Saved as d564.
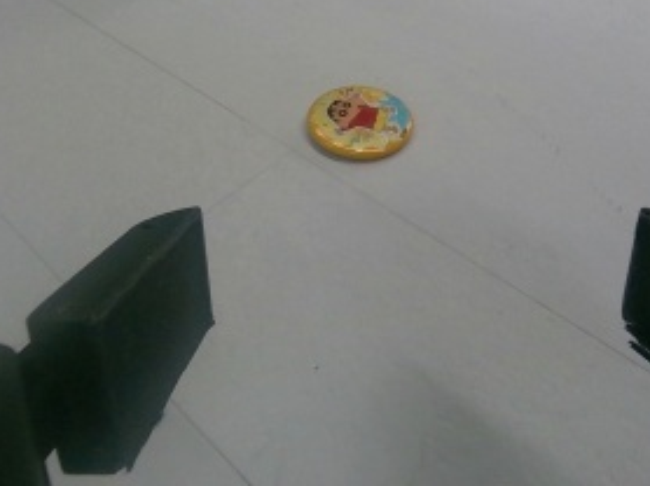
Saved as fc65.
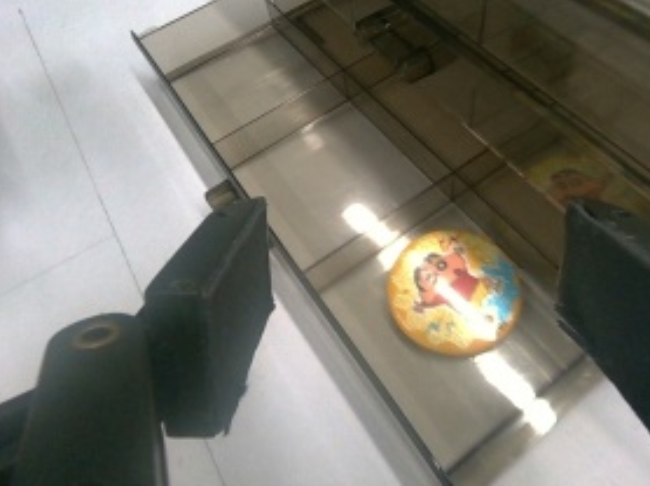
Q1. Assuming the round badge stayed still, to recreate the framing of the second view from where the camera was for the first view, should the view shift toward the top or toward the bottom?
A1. toward the top

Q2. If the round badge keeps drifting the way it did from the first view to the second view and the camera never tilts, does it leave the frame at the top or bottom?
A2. bottom

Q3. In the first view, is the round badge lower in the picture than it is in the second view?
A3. no

